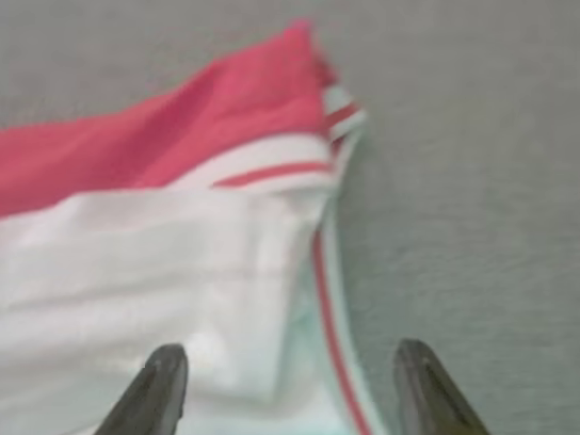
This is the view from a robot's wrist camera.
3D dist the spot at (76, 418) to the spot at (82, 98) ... 4.7 inches
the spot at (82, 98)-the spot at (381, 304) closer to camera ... the spot at (381, 304)
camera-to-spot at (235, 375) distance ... 5.6 inches
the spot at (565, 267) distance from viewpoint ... 7.0 inches
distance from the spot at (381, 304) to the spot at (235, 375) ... 2.2 inches
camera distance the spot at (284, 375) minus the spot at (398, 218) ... -1.2 inches
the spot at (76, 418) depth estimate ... 5.7 inches
